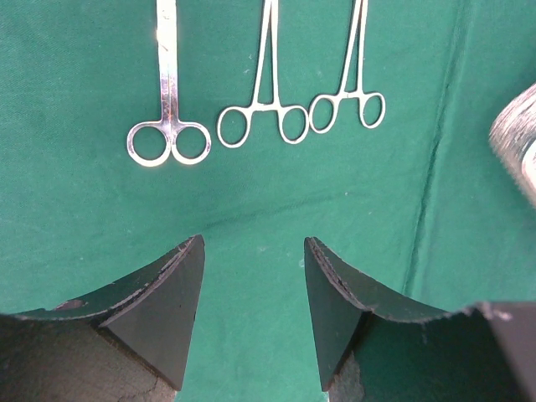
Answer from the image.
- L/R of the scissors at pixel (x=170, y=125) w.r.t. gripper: Left.
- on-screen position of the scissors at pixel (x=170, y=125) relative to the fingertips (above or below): Above.
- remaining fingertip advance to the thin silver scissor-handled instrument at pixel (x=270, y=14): 143 mm.
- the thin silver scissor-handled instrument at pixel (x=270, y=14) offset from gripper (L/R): Right 6 mm.
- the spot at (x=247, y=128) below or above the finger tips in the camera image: Above.
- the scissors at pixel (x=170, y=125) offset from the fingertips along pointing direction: 90 mm.
